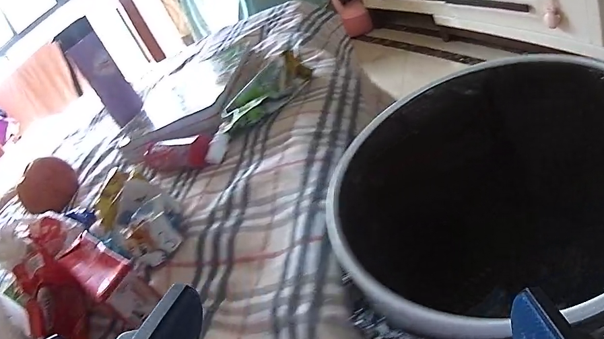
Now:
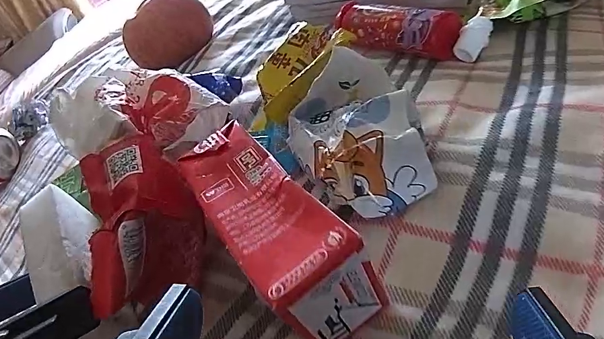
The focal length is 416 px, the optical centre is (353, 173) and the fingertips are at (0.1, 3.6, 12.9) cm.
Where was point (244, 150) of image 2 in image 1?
[88, 243]
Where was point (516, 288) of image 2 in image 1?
[224, 278]
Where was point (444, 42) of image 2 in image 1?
[199, 156]
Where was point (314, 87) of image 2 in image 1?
[122, 205]
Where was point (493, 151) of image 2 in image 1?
[215, 213]
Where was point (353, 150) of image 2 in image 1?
[135, 231]
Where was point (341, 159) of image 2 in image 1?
[131, 237]
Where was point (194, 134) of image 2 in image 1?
[68, 244]
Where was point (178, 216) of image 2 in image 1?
[66, 284]
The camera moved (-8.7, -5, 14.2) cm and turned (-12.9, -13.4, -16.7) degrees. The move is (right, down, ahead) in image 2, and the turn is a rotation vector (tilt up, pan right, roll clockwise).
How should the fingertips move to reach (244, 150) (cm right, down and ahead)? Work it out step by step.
Same point in image 1: (88, 243)
Lens distortion: noticeable, but triangulation still works here
With the camera's turn undone = (88, 243) rotated by (12.9, 13.4, 16.7) degrees = (212, 89)
Shift in y = 89 - 150 = -61 px
Pixels from centre = 89 - 173 = -84 px
Depth = (focal length * move down - pixels from centre * move ahead) / shift = (416 * (-5) - (-84) * 14.2) / (-61) = (-2080 - (-1192.8)) / (-61) = -887.2 / (-61) = 14.5 cm
Right of the camera = (x - centre x) * depth / focal length = (244 - 353) * 14.5 / 416 = -3.8 cm
Down from the camera = (y - centre y) * depth / focal length = (150 - 173) * 14.5 / 416 = -0.8 cm
Offset = (right, down, depth) - fingertips = (-3.8, -0.8, 14.5) - (0.1, 3.6, 12.9) = (-3.9, -4.4, 1.6) cm
Between the fingers? no
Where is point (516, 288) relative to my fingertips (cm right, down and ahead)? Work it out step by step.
Same point in image 1: (224, 278)
Lens distortion: too large to triangulate
Depth ~ 13.5 cm
Right of the camera ~ 5.8 cm
Down from the camera ~ 4.0 cm
Offset = (right, down, depth) - fingertips = (5.8, 4.0, 13.5) - (0.1, 3.6, 12.9) = (5.7, 0.4, 0.6) cm
Between the fingers? no
